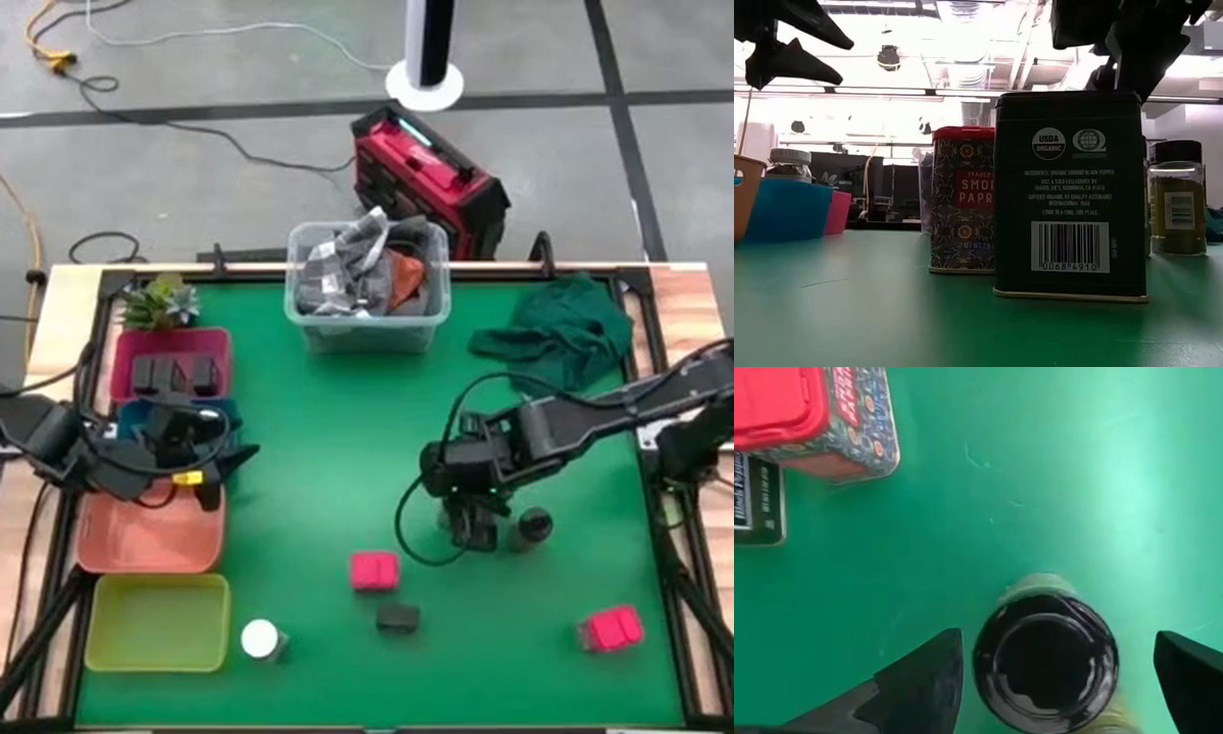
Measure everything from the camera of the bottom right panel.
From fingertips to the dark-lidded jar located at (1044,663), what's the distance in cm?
roughly 0.8 cm
